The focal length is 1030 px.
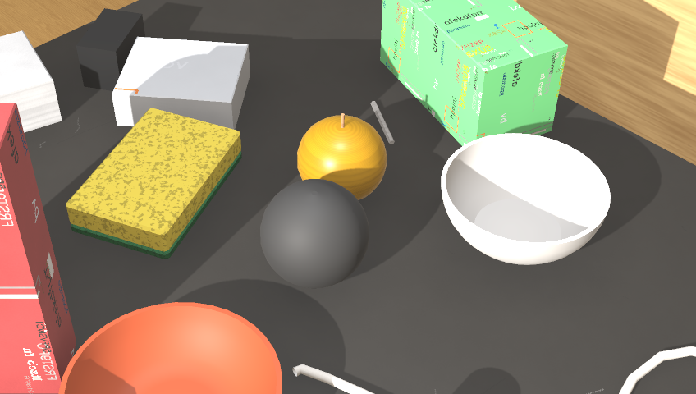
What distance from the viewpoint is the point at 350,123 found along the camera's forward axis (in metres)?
0.672

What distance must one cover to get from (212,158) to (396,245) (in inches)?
5.39

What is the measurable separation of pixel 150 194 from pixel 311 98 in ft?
0.564

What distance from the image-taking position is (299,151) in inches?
26.61

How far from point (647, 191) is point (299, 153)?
24.3 cm

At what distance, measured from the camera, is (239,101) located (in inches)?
29.96

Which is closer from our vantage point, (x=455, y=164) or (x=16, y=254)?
(x=16, y=254)

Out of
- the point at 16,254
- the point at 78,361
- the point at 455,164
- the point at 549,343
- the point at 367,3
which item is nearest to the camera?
the point at 16,254

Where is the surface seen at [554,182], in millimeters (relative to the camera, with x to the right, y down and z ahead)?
(139, -10, 690)

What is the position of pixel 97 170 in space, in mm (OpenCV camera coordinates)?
(-166, -18, 679)

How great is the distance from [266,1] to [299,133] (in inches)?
7.22

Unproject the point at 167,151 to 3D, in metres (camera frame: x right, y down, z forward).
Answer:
(-0.122, -0.031, 0.695)

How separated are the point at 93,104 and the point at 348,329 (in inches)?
11.40

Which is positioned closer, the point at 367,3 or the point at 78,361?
the point at 78,361

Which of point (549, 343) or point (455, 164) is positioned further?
point (455, 164)

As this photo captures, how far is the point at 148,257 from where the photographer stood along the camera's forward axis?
0.656 meters

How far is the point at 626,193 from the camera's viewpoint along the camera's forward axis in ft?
2.325

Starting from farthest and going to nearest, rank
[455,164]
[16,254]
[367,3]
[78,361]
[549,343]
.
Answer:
[367,3]
[455,164]
[549,343]
[78,361]
[16,254]

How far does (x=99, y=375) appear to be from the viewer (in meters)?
0.566

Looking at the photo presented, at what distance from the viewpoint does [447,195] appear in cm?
64.1

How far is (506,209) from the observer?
688mm

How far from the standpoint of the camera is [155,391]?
573 mm

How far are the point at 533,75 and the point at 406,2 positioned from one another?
0.365 feet
